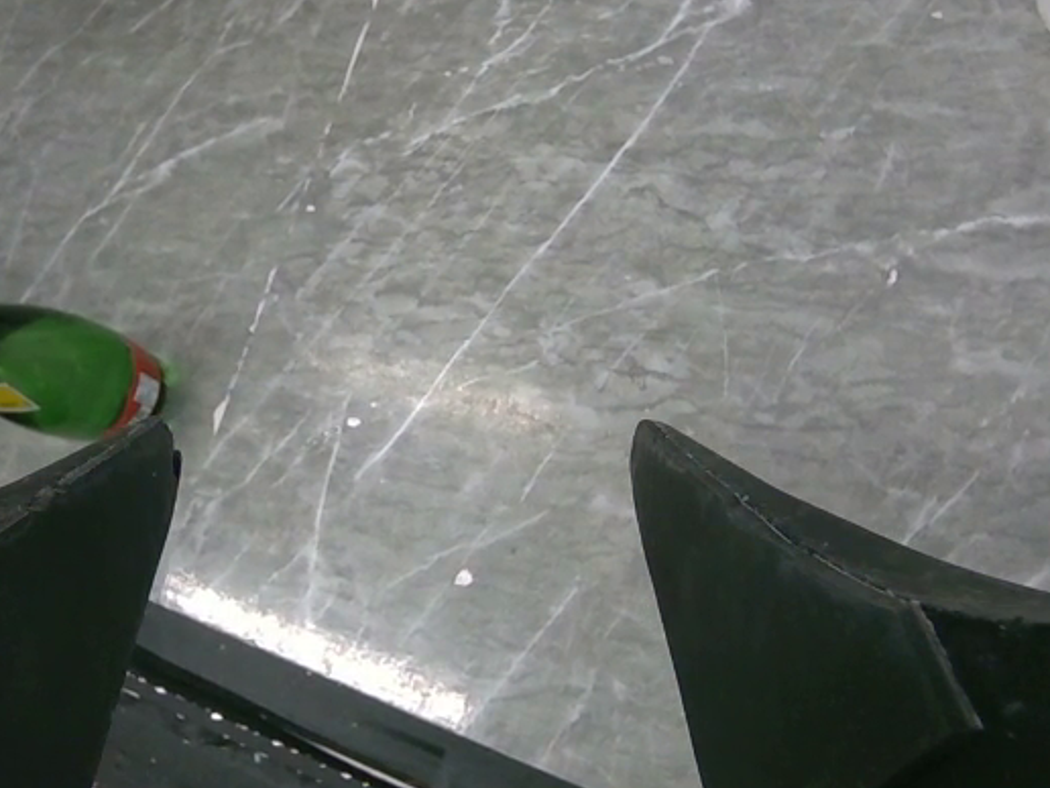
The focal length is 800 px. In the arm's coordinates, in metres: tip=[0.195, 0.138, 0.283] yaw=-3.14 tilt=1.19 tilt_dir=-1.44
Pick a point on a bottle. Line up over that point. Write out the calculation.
Bottle: at (49, 371)
Going straight down, the gripper lands at: (587, 532)
Offset right in the image ≈ -0.257 m
Offset up in the image ≈ 0.076 m
Image right, in the arm's axes = (cos(yaw), sin(yaw)) = (cos(-3.14), sin(-3.14)) = (-1.000, -0.002)
Image up, in the arm's axes = (-sin(yaw), cos(yaw)) = (0.002, -1.000)
Move = offset right × image right + offset up × image up = -0.257 × (-1.000, -0.002) + 0.076 × (0.002, -1.000) = (0.257, -0.075) m
New position = tip + move = (0.195, 0.138) + (0.257, -0.075) = (0.452, 0.063) m
Distance to move = √(0.257² + (-0.075)²) = 0.268 m
Lined up before the move (within 0.02 m)? 0.268 ≥ 0.02, so no
